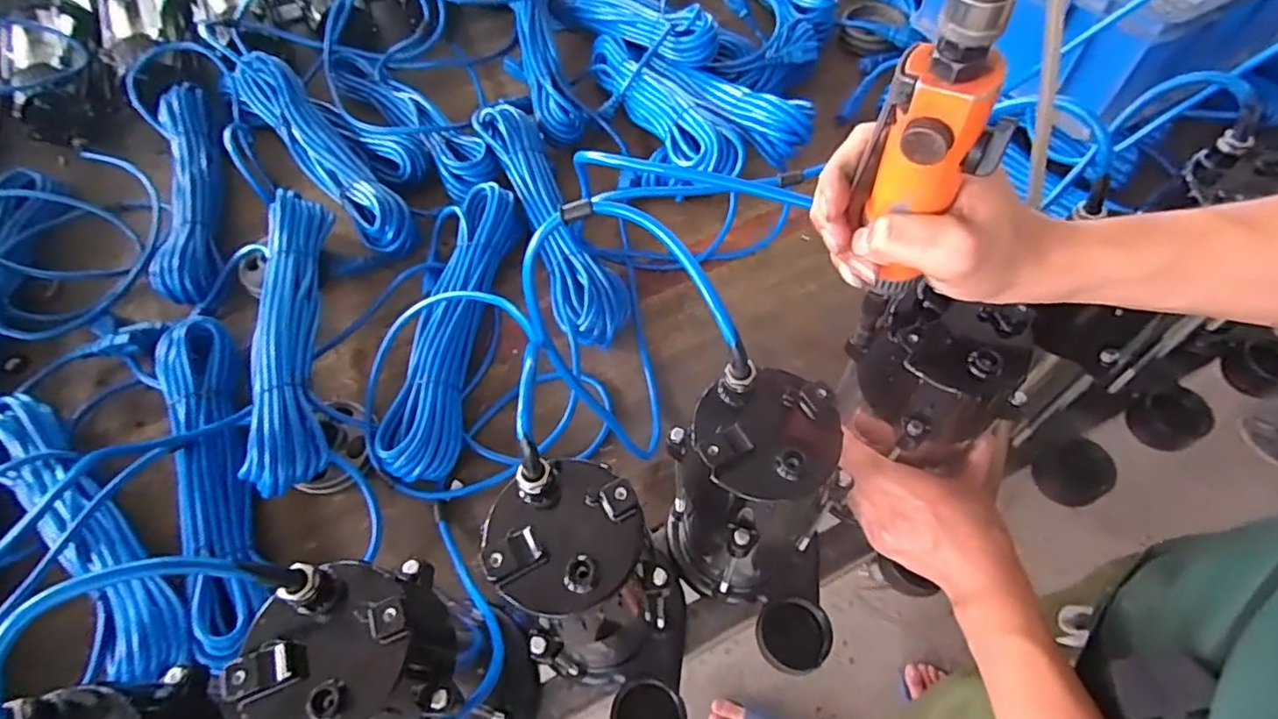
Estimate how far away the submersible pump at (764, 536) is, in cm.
42.4
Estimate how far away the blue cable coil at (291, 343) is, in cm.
62.1
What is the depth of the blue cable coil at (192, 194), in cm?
76.6
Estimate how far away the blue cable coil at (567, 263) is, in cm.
71.9
